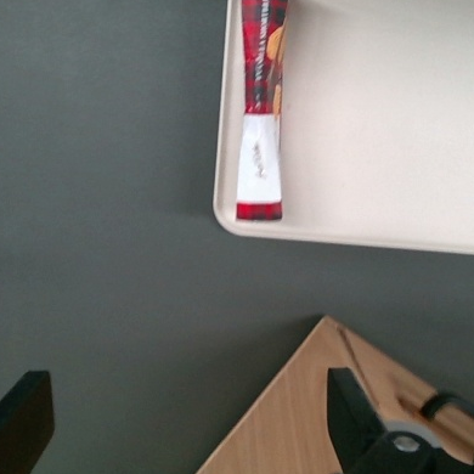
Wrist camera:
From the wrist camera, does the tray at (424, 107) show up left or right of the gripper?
Right.

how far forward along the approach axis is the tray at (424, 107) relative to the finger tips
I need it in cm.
About 33.4 cm.

